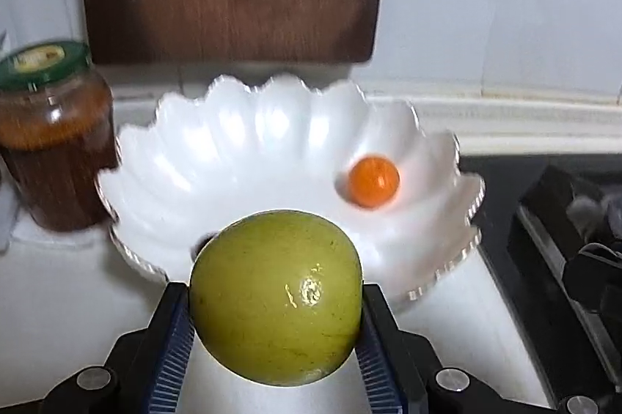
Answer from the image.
What's smaller in real life, the jar near (x=50, y=113) or the orange fruit near (x=372, y=182)? Answer: the orange fruit
The jar near (x=50, y=113): which way does the white scalloped dish near (x=234, y=153) have to move to get there, right or left? Answer: left
Toward the orange fruit near (x=372, y=182): must the yellow-green round fruit near (x=275, y=298) shift left or right in the frame? Answer: right
